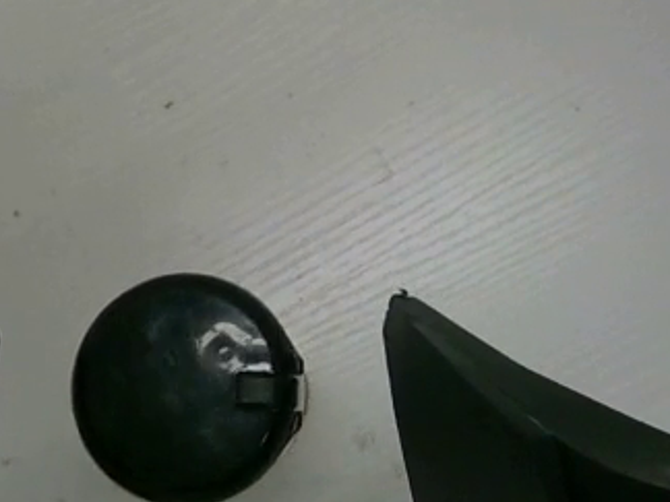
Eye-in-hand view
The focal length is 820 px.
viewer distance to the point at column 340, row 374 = 24.8 cm
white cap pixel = white cap not found
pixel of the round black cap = column 180, row 389
